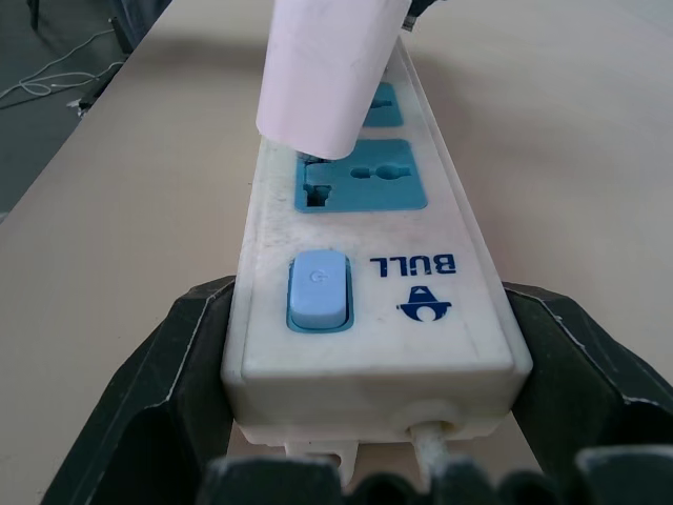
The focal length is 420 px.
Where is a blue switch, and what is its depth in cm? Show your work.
Location: (319, 299)
Opposite edges: (290, 289), (346, 289)
Size in pixels = 346 - 290 = 56 px
Real size ≈ 1.1 cm
Depth = focal length × real size / size in pixels = 420 × 1.1 / 56 = 8.3 cm
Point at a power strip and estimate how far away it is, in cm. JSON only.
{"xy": [422, 344], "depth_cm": 7.4}
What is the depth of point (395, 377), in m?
0.07
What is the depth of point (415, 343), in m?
0.07
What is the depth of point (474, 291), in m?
0.08
